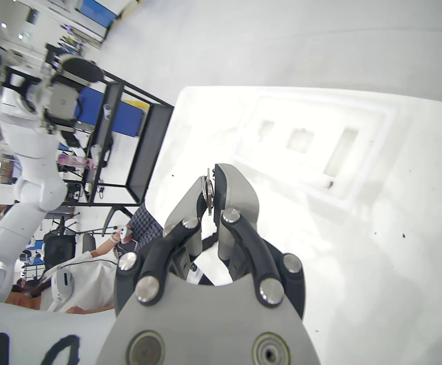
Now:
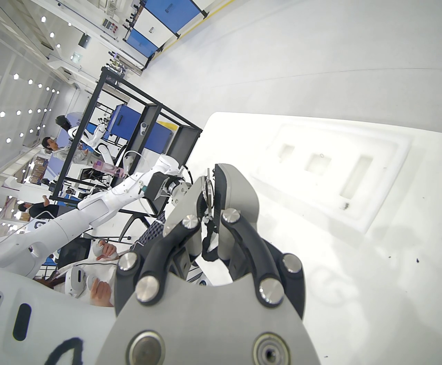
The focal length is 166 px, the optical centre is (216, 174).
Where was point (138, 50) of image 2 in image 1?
[94, 20]
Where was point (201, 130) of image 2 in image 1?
[172, 107]
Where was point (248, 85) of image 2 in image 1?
[221, 53]
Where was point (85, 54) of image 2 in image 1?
[35, 31]
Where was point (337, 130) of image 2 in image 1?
[319, 101]
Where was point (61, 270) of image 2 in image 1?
[47, 273]
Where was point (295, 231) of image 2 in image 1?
[279, 212]
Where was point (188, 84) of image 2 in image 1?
[154, 55]
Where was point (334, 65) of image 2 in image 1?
[311, 26]
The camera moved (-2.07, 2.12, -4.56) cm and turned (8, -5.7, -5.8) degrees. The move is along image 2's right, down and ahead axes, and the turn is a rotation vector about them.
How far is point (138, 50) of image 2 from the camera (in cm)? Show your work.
Same point in image 1: (94, 20)
Lens distortion: too large to triangulate
Depth ≈ 498.0 cm
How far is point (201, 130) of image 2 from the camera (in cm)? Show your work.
Same point in image 1: (172, 107)
Lens distortion: small
Without the rotation = (172, 107) rotated by (-8, 5.7, 5.8) degrees = (196, 131)
Parallax in x = 196 - 201 = -5 px, too small to triangulate
Depth ≈ 126.4 cm
